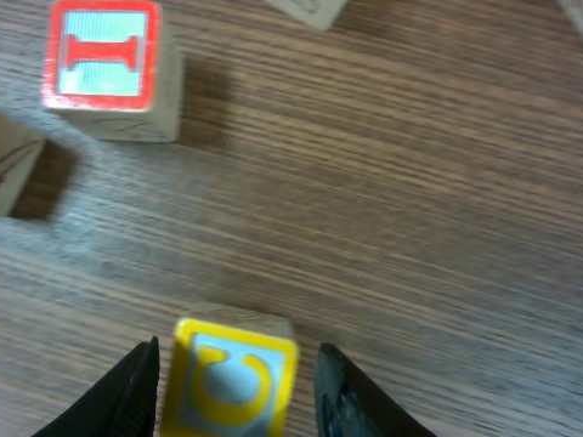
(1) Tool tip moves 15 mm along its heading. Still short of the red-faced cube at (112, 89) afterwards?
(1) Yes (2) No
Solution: (1)
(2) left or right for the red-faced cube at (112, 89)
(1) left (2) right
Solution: (1)
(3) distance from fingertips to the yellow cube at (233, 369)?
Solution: 0.4 cm
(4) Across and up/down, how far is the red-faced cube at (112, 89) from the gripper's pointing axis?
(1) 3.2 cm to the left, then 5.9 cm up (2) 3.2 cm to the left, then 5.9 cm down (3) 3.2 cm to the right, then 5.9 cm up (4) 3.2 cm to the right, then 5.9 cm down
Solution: (1)
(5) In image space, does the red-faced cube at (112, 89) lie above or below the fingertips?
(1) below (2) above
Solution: (2)
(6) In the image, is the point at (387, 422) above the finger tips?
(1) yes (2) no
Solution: (2)
